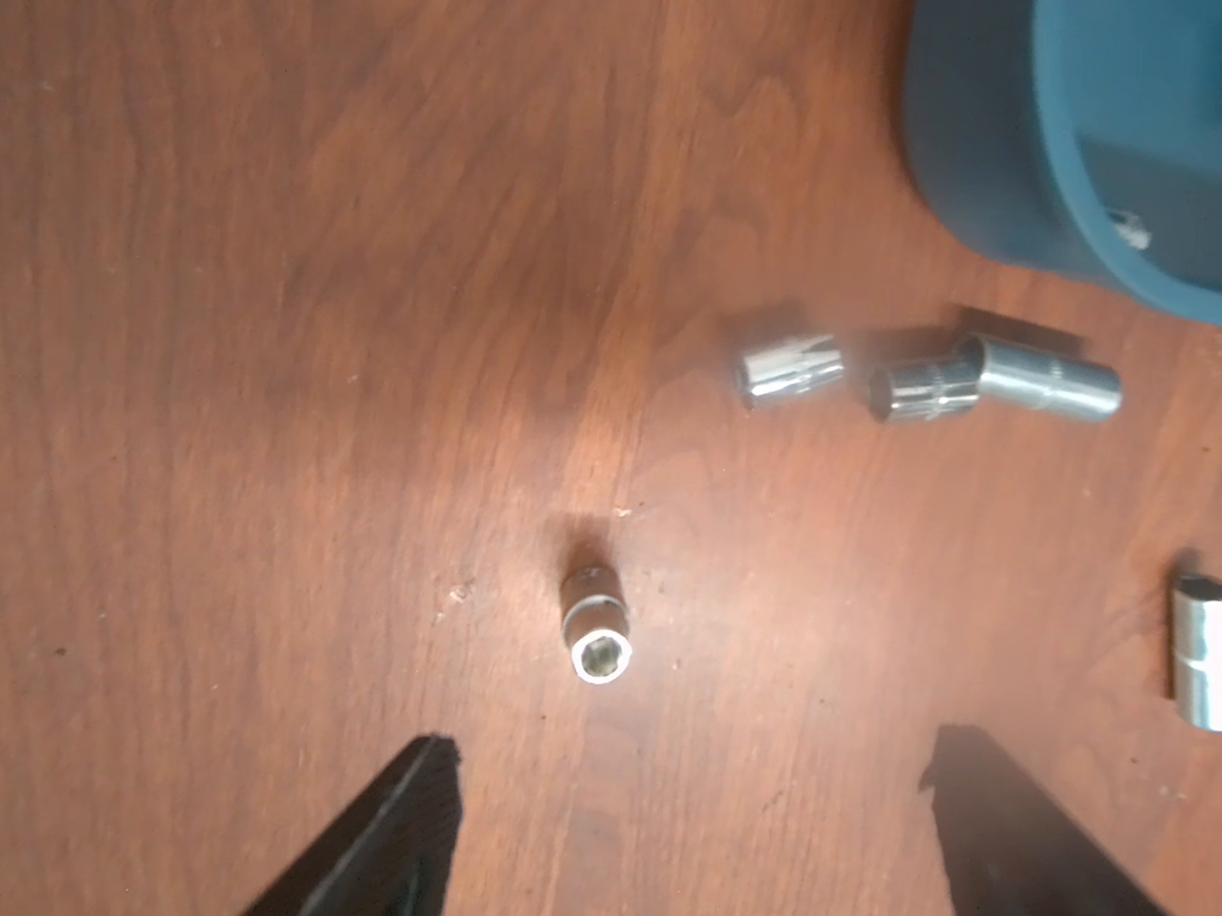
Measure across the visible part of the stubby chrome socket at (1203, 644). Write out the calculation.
Real span: about 5.1 cm
Edges: (1202, 575), (1205, 729)
Span in the image = sqrt((1205 - 1202)^2 + (729 - 575)^2) = 154 px
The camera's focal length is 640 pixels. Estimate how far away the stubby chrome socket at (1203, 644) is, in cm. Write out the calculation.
Distance = focal length * real span / span in the image = 640 * 5.1 / 154 = 21.2 cm
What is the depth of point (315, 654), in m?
0.161
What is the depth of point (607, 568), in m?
0.175
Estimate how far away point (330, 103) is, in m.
0.142
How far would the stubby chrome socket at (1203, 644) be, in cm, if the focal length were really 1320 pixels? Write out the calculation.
Distance = focal length * real span / span in the image = 1320 * 5.1 / 154 = 43.7 cm
